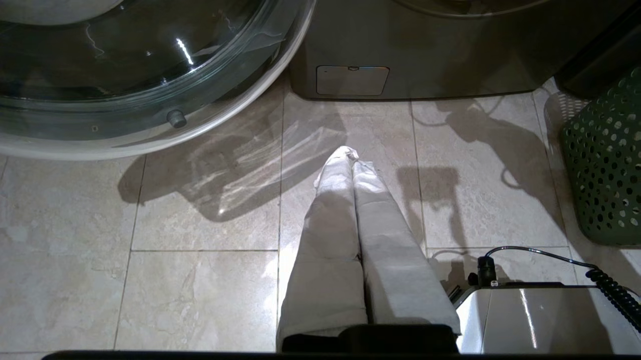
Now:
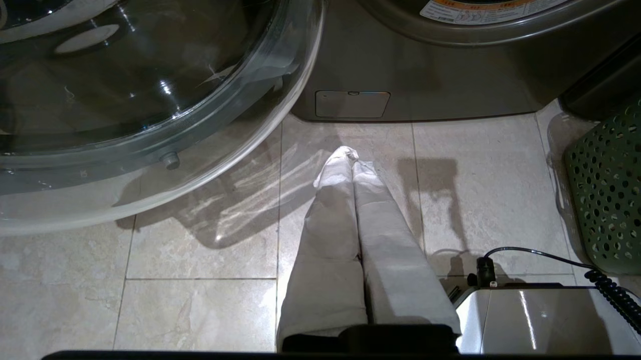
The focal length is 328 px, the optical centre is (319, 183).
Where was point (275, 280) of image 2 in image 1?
[277, 251]
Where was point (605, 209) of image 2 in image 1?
[598, 181]
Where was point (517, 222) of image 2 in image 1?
[514, 196]
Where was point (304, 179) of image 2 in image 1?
[305, 155]
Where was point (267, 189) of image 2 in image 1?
[268, 165]
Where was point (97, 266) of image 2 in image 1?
[103, 238]
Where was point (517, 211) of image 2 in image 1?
[513, 186]
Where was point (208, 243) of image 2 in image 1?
[211, 216]
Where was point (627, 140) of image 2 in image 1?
[620, 111]
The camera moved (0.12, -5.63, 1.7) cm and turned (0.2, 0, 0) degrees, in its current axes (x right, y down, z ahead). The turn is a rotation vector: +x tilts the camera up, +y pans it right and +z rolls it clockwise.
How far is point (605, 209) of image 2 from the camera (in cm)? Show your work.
Same point in image 1: (598, 181)
Lens distortion: too large to triangulate
Depth by eye ≈ 66.9 cm
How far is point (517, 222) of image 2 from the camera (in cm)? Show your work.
Same point in image 1: (514, 196)
Lens distortion: small
With the camera's turn undone = (514, 196) rotated by (-0.2, 0, 0) degrees = (514, 197)
Parallax in y = 197 - 222 = -25 px
Pixels from centre = 197 - 183 = 14 px
Depth = (focal length * move down - pixels from centre * move ahead) / parallax = (328 * (-5.63) - 14 * 1.7) / (-25) = (-1846.64 - 23.8) / (-25) = -1870.44 / (-25) = 74.8 cm
